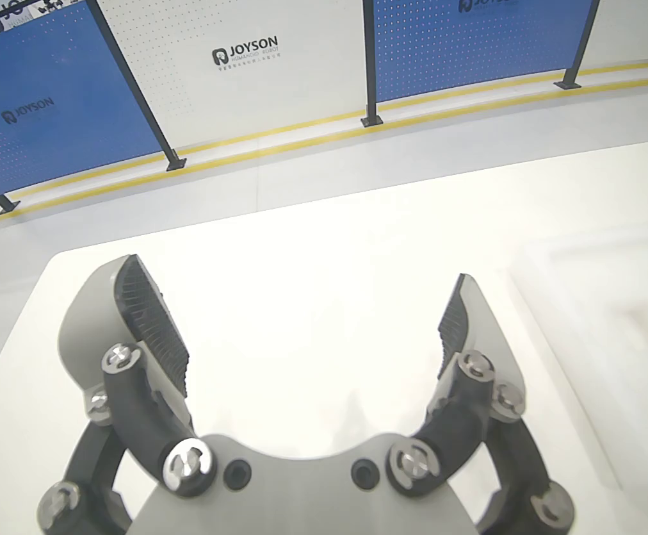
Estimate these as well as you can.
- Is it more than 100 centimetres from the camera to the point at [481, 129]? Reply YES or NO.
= YES
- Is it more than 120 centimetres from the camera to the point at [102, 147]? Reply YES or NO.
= YES
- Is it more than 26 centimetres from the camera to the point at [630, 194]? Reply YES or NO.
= YES
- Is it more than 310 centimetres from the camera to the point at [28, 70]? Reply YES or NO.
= NO
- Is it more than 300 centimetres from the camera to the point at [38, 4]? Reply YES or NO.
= NO
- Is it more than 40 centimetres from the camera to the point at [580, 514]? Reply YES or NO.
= NO
